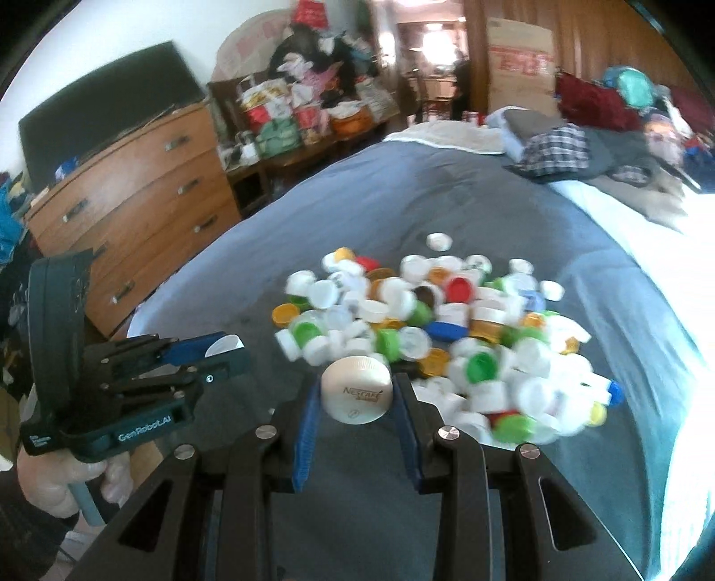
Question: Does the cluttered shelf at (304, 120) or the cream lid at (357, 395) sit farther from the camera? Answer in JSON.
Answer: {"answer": "cluttered shelf"}

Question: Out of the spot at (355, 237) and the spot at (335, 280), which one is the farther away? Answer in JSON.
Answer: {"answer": "spot at (355, 237)"}

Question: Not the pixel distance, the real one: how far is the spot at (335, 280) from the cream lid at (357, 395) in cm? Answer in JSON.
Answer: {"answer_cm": 21.1}

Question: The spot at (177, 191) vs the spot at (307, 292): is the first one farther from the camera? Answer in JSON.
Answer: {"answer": true}

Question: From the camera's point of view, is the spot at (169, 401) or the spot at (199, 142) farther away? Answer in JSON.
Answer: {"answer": "spot at (199, 142)"}

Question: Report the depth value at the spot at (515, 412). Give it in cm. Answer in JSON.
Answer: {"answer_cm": 17.7}

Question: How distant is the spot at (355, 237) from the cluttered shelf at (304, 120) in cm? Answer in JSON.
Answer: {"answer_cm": 126.8}

